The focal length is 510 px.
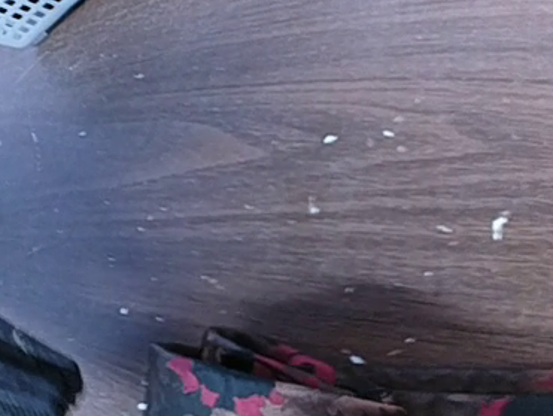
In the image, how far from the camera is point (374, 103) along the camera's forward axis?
0.169 metres

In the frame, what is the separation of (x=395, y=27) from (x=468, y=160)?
6.3cm

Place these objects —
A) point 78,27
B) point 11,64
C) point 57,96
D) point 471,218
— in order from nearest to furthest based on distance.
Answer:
1. point 471,218
2. point 57,96
3. point 78,27
4. point 11,64

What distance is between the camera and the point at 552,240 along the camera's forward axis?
12.2cm

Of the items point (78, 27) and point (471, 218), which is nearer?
point (471, 218)

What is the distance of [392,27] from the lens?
0.176 metres

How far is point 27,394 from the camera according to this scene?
119 mm

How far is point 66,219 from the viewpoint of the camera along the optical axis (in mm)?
249

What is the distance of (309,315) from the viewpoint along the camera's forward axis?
0.511 ft

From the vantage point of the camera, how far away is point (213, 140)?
206mm

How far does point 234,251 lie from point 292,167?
3.6 centimetres

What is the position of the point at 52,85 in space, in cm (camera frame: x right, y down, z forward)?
(-15.3, -8.4, 31.8)

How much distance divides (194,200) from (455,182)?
4.06 inches

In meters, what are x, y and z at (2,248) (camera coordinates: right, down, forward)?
(-0.171, 0.023, 0.284)

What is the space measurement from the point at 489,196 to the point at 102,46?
9.95 inches

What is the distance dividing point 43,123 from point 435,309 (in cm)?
27.2

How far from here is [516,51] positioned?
0.479ft

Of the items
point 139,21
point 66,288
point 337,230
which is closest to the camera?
point 337,230

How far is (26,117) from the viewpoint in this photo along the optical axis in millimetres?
326

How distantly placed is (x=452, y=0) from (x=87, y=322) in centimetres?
20.1

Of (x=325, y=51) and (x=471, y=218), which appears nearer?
(x=471, y=218)

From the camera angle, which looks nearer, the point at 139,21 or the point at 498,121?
the point at 498,121

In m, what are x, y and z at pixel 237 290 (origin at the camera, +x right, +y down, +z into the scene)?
(-0.014, 0.028, 0.174)
